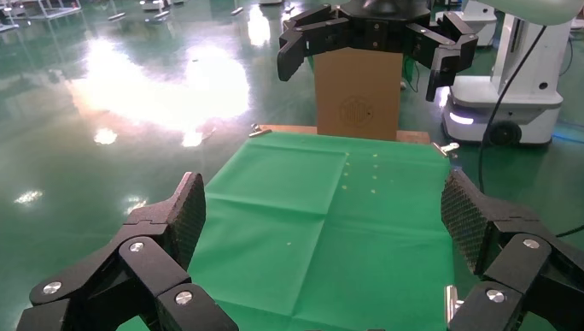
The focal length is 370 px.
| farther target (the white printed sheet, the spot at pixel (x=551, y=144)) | Not visible. |
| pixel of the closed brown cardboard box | (x=358, y=103) |
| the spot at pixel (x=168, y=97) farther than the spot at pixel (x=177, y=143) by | 0.6 m. |
